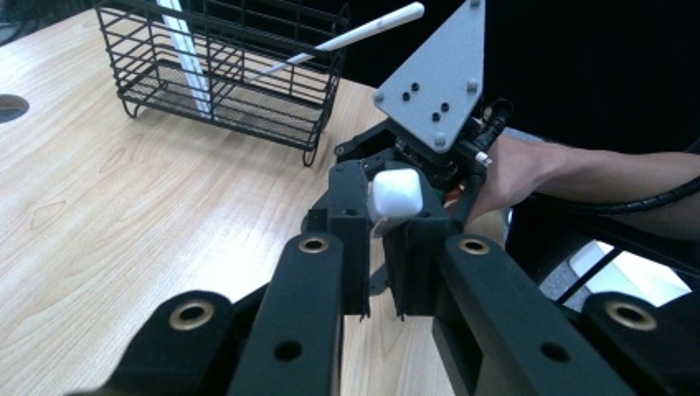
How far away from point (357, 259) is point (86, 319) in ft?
0.79

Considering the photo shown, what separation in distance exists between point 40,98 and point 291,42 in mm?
290

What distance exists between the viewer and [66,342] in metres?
0.22

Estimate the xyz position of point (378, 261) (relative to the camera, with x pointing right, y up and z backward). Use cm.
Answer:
(2.7, -5.6, -31.2)

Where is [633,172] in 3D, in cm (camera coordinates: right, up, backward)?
(26.4, 2.3, -32.8)

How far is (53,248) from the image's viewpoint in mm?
263

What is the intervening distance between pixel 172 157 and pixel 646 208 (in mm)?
457

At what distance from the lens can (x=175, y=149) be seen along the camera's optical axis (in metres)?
0.36

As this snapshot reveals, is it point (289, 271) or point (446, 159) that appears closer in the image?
point (289, 271)

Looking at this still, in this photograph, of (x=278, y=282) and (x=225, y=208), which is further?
(x=225, y=208)

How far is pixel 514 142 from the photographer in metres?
0.31

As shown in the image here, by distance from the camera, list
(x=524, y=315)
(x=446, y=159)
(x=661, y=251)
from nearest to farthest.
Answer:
(x=524, y=315), (x=446, y=159), (x=661, y=251)

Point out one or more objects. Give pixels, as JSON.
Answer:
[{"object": "basket", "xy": [223, 75]}]

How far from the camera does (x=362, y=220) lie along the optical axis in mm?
83

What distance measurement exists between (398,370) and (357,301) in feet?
0.64

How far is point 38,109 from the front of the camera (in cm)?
35.7

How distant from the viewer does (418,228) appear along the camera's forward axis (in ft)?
0.27

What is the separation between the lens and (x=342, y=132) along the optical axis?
427mm
